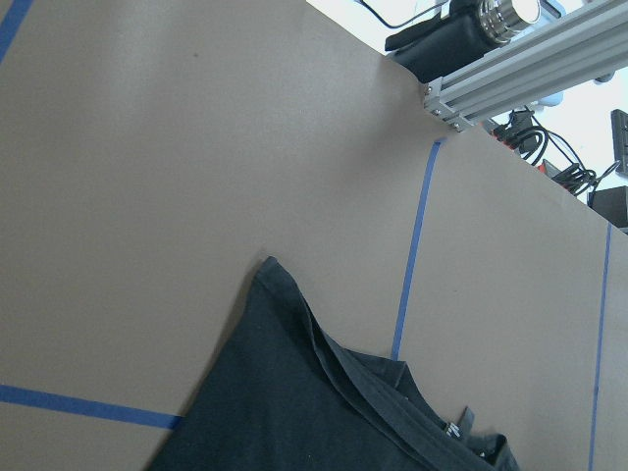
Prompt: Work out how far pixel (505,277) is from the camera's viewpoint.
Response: 56.9 cm

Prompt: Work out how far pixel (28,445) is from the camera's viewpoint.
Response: 29.2 cm

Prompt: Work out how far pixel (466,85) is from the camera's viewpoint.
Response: 47.0 cm

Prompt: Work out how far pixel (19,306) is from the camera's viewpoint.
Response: 29.7 cm

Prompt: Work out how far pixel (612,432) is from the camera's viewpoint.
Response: 66.4 cm

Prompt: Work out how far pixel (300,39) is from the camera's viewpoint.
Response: 44.2 cm

